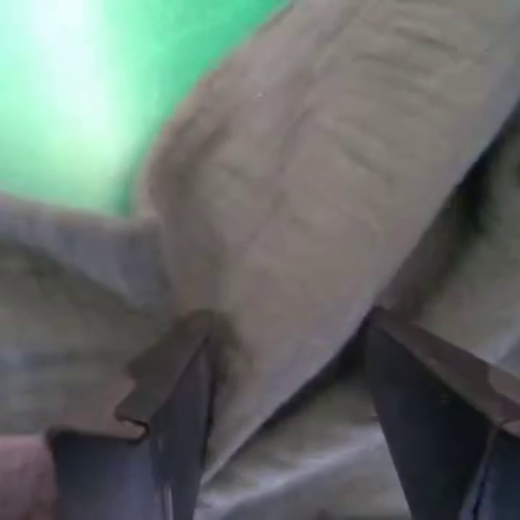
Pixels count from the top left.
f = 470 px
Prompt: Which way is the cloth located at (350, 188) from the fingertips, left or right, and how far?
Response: Right by 1.5 cm

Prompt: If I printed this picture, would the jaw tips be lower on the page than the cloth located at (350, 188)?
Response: Yes

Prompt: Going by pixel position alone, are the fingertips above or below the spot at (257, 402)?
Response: Above

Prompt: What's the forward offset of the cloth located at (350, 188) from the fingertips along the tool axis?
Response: About 1.4 cm

